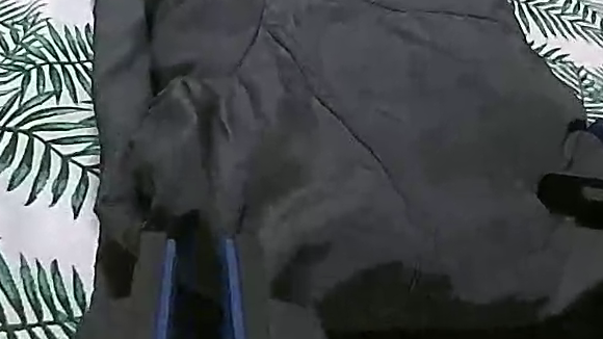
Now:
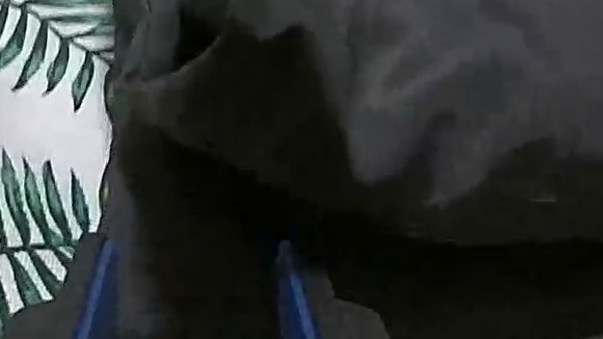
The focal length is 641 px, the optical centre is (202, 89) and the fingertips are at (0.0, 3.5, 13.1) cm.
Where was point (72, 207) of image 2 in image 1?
[73, 293]
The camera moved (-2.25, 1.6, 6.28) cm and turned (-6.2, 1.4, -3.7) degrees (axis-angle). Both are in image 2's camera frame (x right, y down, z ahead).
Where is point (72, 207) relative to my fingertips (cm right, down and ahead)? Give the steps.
In image 1: (73, 293)
Lens distortion: too large to triangulate
Estimated depth ≈ 17.3 cm
Right of the camera = (x − centre x) × depth / focal length = (72 − 202) × 17.3 / 641 = -3.5 cm
Down from the camera = (y − centre y) × depth / focal length = (207 − 89) × 17.3 / 641 = 3.2 cm
From the fingertips = (right, down, depth) − fingertips = (-3.5, 3.2, 17.3) − (0.0, 3.5, 13.1) = (-3.5, -0.3, 4.2) cm
Would the fingertips close on that exact spot? no
